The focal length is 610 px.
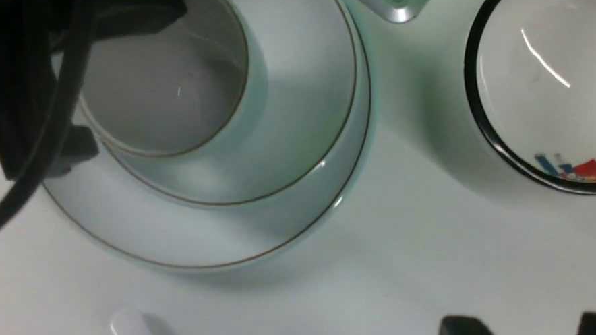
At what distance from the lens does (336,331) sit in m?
0.313

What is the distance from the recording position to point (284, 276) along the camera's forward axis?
0.317 metres

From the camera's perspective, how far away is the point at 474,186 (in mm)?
325

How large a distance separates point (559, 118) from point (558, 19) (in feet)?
0.159

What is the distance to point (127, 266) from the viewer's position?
1.043 ft

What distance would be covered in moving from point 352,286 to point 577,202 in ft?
0.422

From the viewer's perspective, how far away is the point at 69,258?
0.318 m

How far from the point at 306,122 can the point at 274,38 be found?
4.9 cm

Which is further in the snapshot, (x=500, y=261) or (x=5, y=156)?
(x=500, y=261)

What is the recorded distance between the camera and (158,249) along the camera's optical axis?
12.21 inches

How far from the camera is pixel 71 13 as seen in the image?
0.688 ft

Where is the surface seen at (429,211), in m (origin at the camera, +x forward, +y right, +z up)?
(0.323, 0.070, -0.023)

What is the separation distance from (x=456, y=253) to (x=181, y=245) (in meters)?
0.143

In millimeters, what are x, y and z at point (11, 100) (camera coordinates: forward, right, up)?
(190, -87, 20)

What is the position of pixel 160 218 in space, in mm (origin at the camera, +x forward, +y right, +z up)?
(314, -70, -26)

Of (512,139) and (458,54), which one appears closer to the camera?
(512,139)

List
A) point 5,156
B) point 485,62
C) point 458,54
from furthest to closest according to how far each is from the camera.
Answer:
1. point 458,54
2. point 485,62
3. point 5,156

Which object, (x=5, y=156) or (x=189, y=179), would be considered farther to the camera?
(x=189, y=179)

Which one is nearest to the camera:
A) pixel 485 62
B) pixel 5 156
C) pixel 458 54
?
pixel 5 156

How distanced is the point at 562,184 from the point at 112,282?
22.6 cm

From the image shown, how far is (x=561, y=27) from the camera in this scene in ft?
0.995

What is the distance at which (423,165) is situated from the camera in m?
0.326

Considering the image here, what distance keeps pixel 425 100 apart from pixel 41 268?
220 mm
